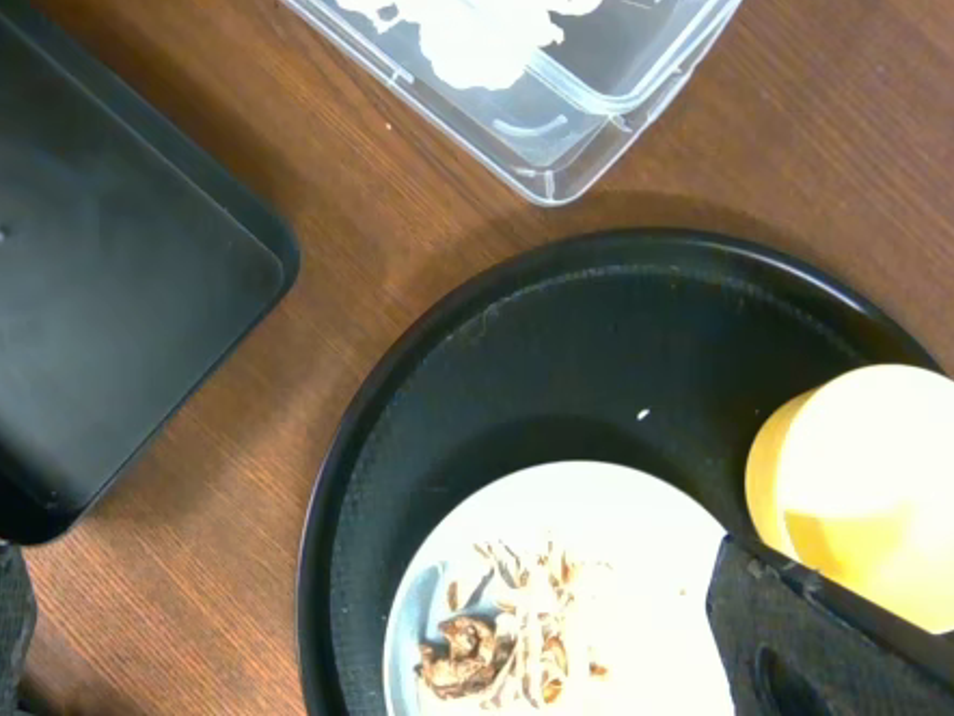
Q1. which direction does the yellow bowl at (886,479) need to be dragged to reach the pale plate at (622,518), right or left?
1: left 2: right
A1. 1

Q2. When the yellow bowl at (886,479) is moved to the round black tray at (622,348), is the motion up or down in the image?
1: down 2: up
A2. 2

Q3. With respect to the picture, does the pale plate at (622,518) head down or up to reach the round black tray at (622,348)?
1: down 2: up
A3. 2

Q4. To be horizontally centred in the wrist-camera photo, does the round black tray at (622,348) need to move right or left?
1: right 2: left
A4. 2

